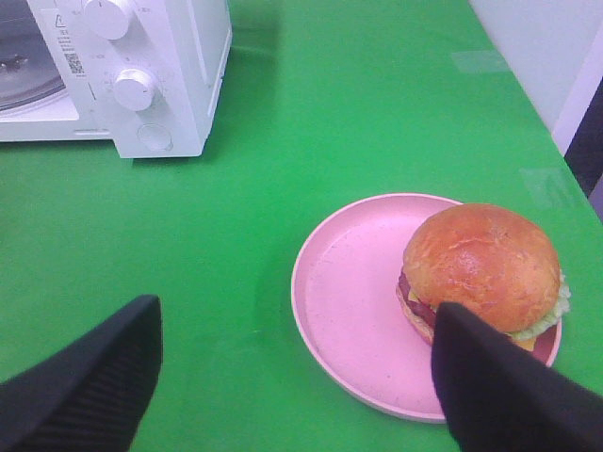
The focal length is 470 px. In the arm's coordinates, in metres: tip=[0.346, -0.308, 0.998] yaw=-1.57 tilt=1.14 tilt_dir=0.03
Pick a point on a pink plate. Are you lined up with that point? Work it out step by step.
Pink plate: pixel (353, 300)
Where the gripper would land if lowered vertically: below the image
Offset right in the image ≈ 0.039 m
Offset up in the image ≈ 0.158 m
Image right, in the arm's axes = (cos(yaw), sin(yaw)) = (cos(-1.57), sin(-1.57)) = (0.001, -1.000)
Image up, in the arm's axes = (-sin(yaw), cos(yaw)) = (1.000, 0.001)
Move = offset right * image right + offset up * image up = 0.039 * (0.001, -1.000) + 0.158 * (1.000, 0.001) = (0.158, -0.039) m
Target = tip + move = (0.346, -0.308) + (0.158, -0.039) = (0.504, -0.347) m
Length of the move = sqrt(0.158^2 + (-0.039)^2) = 0.163 m
Lined up (within 0.02 m)? 0.163 >= 0.02, so no
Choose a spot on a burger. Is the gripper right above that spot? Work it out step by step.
Burger: pixel (482, 267)
Where the gripper would land if lowered vertically: below the image
Offset right in the image ≈ 0.108 m
Offset up in the image ≈ 0.113 m
Image right, in the arm's axes = (cos(yaw), sin(yaw)) = (cos(-1.57), sin(-1.57)) = (0.001, -1.000)
Image up, in the arm's axes = (-sin(yaw), cos(yaw)) = (1.000, 0.001)
Move = offset right * image right + offset up * image up = 0.108 * (0.001, -1.000) + 0.113 * (1.000, 0.001) = (0.113, -0.108) m
Target = tip + move = (0.346, -0.308) + (0.113, -0.108) = (0.459, -0.416) m
Length of the move = sqrt(0.113^2 + (-0.108)^2) = 0.156 m
Lined up (within 0.02 m)? 0.156 >= 0.02, so no
